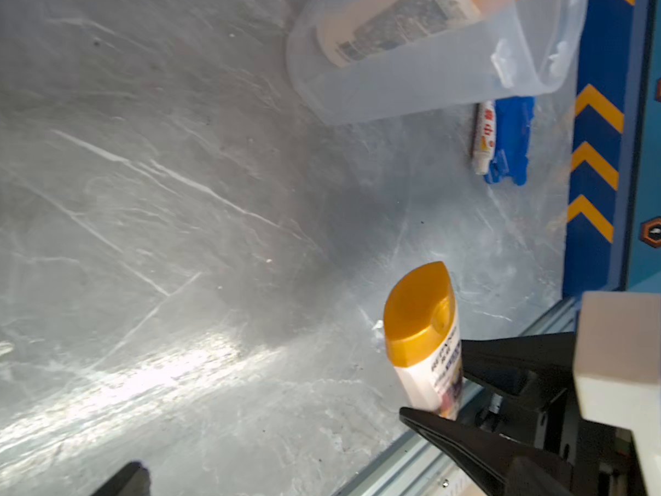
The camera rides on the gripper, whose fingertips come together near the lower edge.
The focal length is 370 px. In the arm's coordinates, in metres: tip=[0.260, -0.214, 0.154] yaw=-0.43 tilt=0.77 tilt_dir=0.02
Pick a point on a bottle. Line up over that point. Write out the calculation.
Bottle: at (420, 317)
Spot straight below the gripper: (161, 338)
Error right in the picture ≈ 0.066 m
Error up in the picture ≈ 0.024 m
Picture right, in the arm's axes = (cos(yaw), sin(yaw)) = (cos(-0.43), sin(-0.43)) = (0.909, -0.417)
Picture up, in the arm's axes = (-sin(yaw), cos(yaw)) = (0.417, 0.909)
Move = error right * picture right + error up * picture up = 0.066 * (0.909, -0.417) + 0.024 * (0.417, 0.909) = (0.070, -0.006) m
Target = tip + move = (0.260, -0.214) + (0.070, -0.006) = (0.330, -0.220) m
Length of the move = sqrt(0.070^2 + (-0.006)^2) = 0.070 m
Lined up to begin with (within 0.02 m)? 0.070 >= 0.02, so no
